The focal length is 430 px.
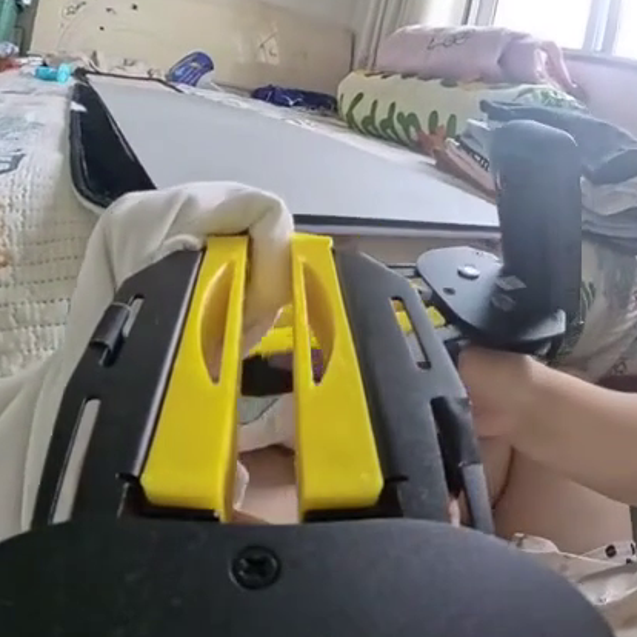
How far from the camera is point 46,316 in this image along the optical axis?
1.268 feet

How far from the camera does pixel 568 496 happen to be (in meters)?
0.794

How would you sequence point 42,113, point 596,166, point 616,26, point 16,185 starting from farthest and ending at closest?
point 616,26, point 596,166, point 42,113, point 16,185

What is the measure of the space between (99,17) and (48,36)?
0.489 m

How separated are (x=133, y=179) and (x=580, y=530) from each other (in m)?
0.989

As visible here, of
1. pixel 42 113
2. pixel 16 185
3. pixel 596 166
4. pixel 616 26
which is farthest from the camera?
pixel 616 26

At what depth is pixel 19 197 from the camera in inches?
16.05

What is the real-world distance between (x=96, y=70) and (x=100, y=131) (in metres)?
2.670

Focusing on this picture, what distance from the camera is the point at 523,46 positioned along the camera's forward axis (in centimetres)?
180.5

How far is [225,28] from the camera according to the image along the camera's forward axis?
3404 millimetres

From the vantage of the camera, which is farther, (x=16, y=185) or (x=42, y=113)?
(x=42, y=113)

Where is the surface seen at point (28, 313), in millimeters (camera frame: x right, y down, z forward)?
(-289, 6, 376)

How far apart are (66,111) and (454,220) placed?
0.889 metres

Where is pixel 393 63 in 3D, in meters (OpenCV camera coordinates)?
(0.550, -1.690, 2.583)

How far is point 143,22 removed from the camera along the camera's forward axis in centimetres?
303.5

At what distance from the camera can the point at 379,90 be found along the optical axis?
2.428 m

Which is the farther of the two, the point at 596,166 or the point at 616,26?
the point at 616,26

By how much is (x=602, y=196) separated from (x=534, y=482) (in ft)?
2.344

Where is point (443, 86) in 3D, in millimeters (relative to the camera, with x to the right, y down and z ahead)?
(712, -1213, 2074)

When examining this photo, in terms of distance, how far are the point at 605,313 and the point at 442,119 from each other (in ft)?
4.619

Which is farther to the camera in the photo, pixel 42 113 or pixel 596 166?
pixel 596 166

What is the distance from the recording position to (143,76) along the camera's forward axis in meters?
2.817

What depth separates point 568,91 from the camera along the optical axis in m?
2.060
